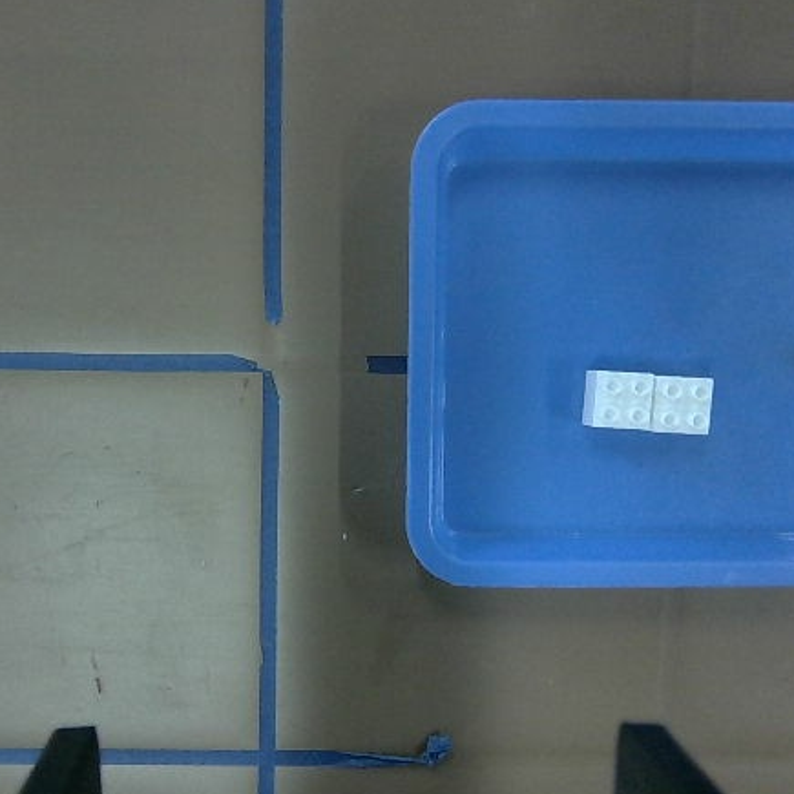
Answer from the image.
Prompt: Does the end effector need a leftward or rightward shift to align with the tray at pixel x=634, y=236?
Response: Right

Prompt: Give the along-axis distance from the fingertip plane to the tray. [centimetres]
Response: 34.8 cm

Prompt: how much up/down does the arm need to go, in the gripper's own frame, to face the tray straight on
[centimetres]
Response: 13.2 cm up

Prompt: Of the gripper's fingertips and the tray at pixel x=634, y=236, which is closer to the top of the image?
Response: The tray at pixel x=634, y=236

